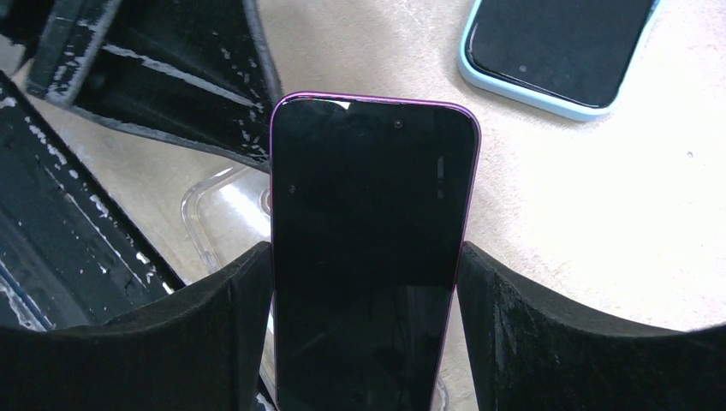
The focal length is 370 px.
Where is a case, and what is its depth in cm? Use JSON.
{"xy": [580, 113], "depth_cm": 16.2}
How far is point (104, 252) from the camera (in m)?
0.187
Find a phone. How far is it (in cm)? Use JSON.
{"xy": [548, 50], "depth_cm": 16.3}
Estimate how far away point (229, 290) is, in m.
0.098
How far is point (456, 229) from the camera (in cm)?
13.5
